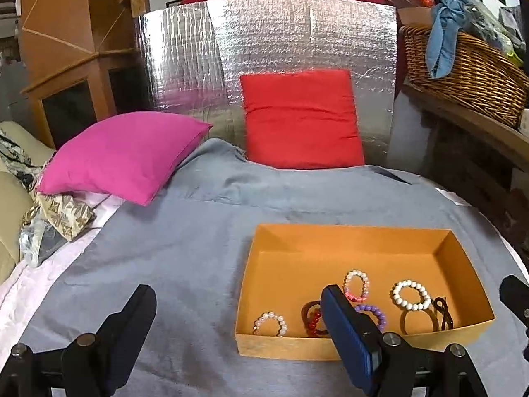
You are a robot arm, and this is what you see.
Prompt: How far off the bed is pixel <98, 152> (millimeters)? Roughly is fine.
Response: Its height is 170 millimetres.

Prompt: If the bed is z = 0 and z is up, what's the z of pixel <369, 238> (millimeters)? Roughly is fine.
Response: It's 43 millimetres up.

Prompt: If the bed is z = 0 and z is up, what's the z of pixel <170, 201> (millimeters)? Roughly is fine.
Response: It's 17 millimetres up.

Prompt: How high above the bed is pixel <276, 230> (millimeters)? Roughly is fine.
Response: It's 52 millimetres up.

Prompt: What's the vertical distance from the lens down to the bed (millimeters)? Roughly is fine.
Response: The camera is at 314 millimetres.

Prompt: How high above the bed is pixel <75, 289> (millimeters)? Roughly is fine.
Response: It's 0 millimetres up.

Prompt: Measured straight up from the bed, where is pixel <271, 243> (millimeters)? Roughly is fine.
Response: Its height is 24 millimetres.

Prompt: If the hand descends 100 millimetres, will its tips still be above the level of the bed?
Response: yes

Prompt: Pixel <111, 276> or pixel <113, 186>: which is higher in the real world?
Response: It's pixel <113, 186>.

